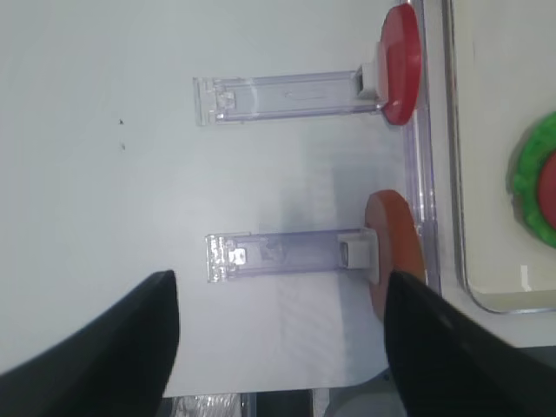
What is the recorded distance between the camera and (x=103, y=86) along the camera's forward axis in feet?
1.135

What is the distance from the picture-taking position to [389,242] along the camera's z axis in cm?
26.0

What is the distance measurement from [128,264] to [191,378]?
0.106 metres

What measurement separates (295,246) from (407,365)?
0.247 metres

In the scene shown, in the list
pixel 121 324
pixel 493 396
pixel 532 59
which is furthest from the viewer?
pixel 532 59

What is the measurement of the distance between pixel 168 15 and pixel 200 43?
0.109 ft

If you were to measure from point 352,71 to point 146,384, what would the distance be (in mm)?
300

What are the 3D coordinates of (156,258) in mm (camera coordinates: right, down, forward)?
(-100, 56, 347)

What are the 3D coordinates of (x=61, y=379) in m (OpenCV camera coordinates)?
(-0.034, 0.030, 0.068)

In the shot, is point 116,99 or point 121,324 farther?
point 116,99

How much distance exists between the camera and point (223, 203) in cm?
34.8

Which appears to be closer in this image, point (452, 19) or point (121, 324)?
point (121, 324)

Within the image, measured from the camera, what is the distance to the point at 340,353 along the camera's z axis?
1.140ft

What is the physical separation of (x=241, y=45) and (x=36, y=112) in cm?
17.3

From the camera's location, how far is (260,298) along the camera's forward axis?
34.7 cm

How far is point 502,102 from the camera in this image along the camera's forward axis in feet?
1.135

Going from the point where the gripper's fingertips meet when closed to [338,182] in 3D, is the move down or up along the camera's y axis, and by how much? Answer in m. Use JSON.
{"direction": "up", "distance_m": 0.033}

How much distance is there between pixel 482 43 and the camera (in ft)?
1.133

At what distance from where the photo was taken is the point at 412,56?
0.877 feet

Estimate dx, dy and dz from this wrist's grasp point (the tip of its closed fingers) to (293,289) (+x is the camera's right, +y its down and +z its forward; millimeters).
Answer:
(10, 54, 226)

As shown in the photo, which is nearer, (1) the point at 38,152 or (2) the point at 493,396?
(2) the point at 493,396

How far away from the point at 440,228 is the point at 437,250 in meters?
0.019

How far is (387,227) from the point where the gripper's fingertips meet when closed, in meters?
0.156

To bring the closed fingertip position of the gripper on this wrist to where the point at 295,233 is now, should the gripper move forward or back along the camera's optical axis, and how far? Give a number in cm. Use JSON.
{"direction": "forward", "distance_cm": 22.7}

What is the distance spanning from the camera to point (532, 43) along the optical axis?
344 millimetres

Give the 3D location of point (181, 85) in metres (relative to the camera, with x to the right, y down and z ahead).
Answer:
(-0.079, -0.084, 0.346)

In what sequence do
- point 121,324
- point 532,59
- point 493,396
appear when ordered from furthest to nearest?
point 532,59 → point 121,324 → point 493,396
